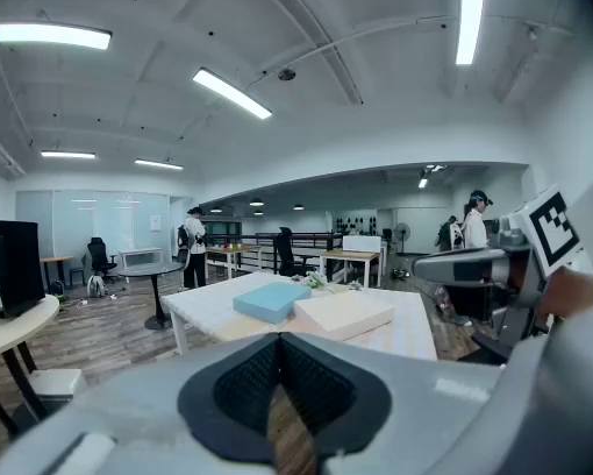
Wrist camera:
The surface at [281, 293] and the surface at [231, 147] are 4.88 m apart.
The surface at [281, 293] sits 0.78 m from the camera.
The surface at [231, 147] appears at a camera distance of 4.40 m.
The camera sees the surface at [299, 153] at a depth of 3.37 m.
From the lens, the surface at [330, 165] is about 3.07 m away.
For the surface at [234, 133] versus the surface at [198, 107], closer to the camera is the surface at [198, 107].
